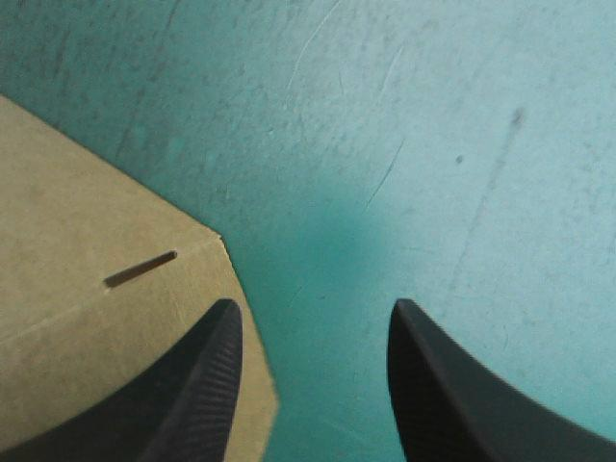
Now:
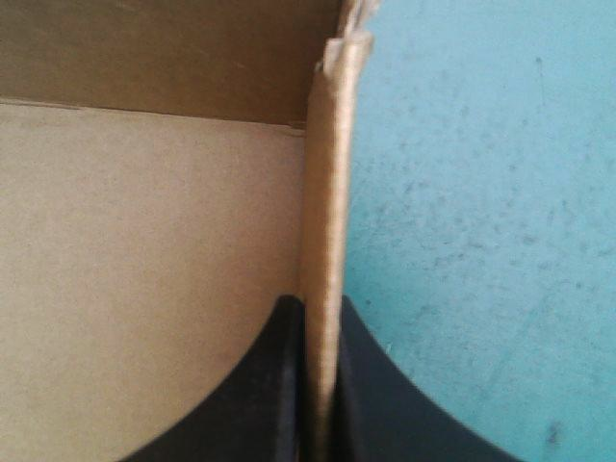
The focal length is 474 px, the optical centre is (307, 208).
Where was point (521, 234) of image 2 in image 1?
out of view
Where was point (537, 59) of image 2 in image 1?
out of view
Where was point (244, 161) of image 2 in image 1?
out of view
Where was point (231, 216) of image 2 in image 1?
out of view
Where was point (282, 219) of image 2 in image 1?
out of view
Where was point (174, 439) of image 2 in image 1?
on the gripper
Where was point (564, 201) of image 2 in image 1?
out of view
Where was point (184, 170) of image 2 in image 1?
out of view
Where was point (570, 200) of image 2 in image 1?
out of view
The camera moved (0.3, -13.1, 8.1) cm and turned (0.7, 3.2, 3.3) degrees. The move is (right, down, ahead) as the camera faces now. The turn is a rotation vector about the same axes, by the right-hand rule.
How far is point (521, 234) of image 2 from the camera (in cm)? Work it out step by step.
Match in image 1: out of view, so can't triangulate
Depth ≈ 17.7 cm
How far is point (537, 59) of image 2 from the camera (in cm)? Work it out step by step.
Match in image 1: out of view, so can't triangulate
Depth ≈ 17.4 cm
